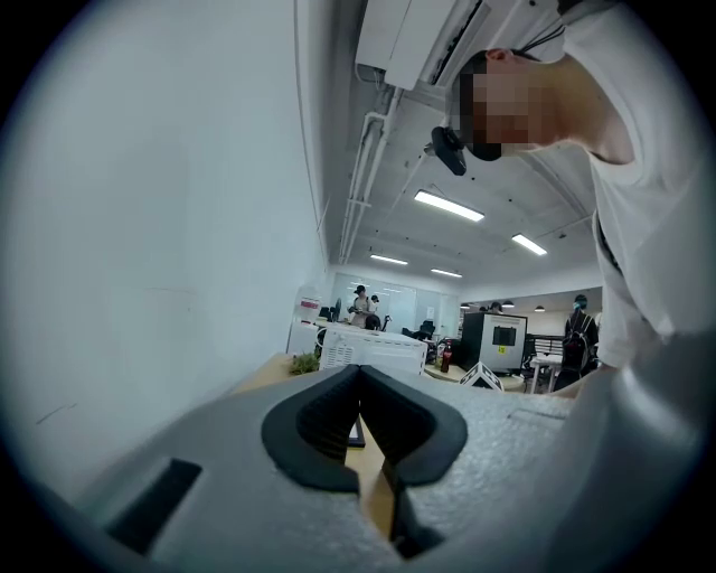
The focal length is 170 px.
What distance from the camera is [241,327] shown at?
0.738 m

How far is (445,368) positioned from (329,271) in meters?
4.644

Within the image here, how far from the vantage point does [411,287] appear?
5.235 meters

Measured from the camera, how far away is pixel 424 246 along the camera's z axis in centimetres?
537.8

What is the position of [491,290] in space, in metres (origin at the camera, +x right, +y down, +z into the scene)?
(4.327, 0.232, 4.673)

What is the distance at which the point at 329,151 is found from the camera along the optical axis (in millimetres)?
1830

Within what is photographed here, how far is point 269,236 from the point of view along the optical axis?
885 millimetres

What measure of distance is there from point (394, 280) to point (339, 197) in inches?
115.71

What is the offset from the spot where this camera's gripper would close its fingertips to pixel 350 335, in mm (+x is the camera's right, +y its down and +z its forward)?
(-42, 159, 561)

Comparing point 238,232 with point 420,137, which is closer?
point 238,232

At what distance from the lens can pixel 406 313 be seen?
5093 millimetres

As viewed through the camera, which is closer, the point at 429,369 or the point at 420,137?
the point at 429,369

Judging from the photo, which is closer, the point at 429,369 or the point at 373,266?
the point at 429,369

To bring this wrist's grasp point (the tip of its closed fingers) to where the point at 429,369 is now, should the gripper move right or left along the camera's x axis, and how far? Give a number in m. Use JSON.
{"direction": "right", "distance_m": 0.553}

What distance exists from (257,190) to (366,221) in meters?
4.524

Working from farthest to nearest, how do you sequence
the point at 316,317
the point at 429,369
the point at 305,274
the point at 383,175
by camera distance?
the point at 383,175, the point at 305,274, the point at 316,317, the point at 429,369

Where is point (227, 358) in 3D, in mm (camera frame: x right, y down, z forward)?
(-604, 348, 623)

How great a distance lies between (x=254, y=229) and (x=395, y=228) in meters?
4.733

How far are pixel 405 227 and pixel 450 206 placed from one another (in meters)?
2.542

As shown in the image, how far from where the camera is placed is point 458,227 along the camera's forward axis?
160.51 inches

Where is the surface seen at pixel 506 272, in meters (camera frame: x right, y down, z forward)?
(4.852, -0.357, 4.518)

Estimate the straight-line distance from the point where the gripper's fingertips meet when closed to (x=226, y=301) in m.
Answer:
0.734

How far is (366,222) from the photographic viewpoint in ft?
16.217

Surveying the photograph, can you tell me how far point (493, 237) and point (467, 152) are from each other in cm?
301.1

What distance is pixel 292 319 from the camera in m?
1.896

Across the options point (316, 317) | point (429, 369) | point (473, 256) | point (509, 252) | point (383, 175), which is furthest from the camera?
point (473, 256)

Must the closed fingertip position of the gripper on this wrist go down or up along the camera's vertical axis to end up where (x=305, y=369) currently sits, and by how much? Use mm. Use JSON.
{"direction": "down", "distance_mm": 369}
